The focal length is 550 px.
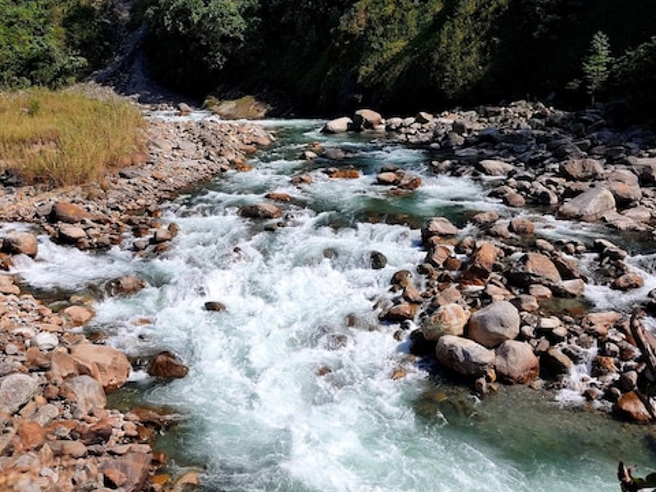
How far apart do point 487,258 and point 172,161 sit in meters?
9.34

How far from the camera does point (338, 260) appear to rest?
9.33 m

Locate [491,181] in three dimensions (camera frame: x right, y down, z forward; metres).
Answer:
(4.01, -1.60, 13.18)

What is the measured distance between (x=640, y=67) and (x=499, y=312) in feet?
42.1

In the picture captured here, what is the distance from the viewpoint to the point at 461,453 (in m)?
5.58

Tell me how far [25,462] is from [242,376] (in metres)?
2.72

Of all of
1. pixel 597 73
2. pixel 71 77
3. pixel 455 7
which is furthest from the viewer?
pixel 71 77

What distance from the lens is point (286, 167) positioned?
49.3 feet

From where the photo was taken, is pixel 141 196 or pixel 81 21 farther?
pixel 81 21

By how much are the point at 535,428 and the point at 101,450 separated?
14.2 ft

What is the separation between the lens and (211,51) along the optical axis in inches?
1104

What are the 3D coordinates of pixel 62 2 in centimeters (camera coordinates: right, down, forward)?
(-1783, -1640, 3642)

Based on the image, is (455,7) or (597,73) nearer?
(597,73)

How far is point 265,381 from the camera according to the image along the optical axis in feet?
22.3

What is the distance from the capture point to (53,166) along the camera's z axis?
39.2 ft

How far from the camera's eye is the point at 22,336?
6881 mm

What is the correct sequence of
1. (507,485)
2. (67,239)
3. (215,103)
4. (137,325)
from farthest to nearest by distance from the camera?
(215,103) > (67,239) > (137,325) > (507,485)

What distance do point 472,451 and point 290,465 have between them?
1830mm

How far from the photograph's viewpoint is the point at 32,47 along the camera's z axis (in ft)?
103

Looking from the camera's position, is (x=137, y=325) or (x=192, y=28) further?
(x=192, y=28)

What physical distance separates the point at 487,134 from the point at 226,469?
538 inches

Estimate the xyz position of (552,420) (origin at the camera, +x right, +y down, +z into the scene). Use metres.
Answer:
(2.42, 1.87, 5.89)

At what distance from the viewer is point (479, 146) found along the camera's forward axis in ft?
52.4
